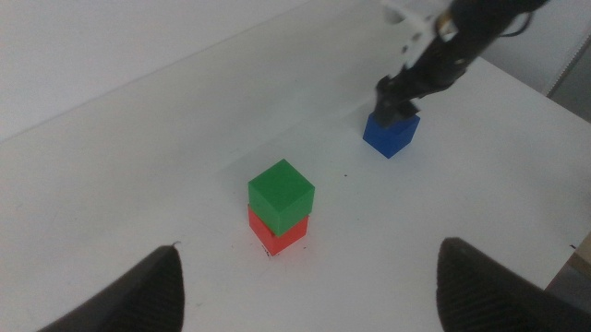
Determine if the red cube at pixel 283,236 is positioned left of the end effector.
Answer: Yes
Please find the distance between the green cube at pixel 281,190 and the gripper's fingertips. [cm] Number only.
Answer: 31
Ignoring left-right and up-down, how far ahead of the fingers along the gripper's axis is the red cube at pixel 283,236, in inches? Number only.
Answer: 12
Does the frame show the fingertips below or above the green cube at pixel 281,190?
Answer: Below
